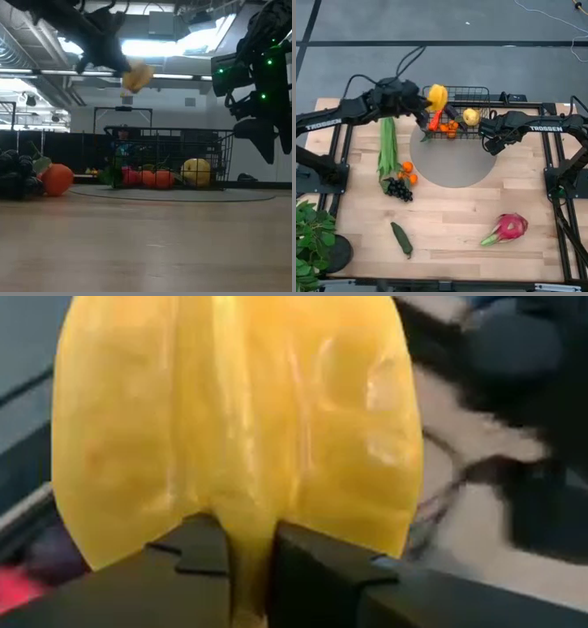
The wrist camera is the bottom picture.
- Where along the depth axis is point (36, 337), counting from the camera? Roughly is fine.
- 1.77 meters.
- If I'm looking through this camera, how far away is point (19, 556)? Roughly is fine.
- 0.38 meters.
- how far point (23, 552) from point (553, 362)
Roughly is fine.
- 0.35 meters.
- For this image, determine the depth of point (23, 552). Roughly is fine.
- 0.39 meters.
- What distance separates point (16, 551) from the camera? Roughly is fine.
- 0.38 meters.
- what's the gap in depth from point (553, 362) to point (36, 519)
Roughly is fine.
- 0.10 meters.
